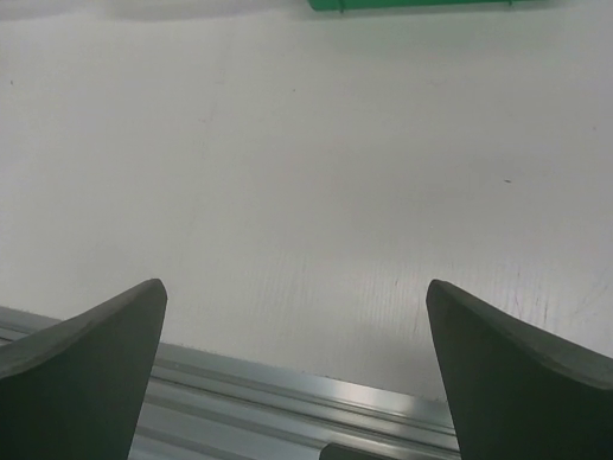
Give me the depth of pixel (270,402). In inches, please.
roughly 16 in
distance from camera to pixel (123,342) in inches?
roughly 5 in
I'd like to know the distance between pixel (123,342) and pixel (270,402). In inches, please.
roughly 12 in
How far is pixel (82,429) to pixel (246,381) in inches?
roughly 13 in
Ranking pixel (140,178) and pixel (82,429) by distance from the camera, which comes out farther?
pixel (140,178)
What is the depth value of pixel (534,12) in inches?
roughly 16 in
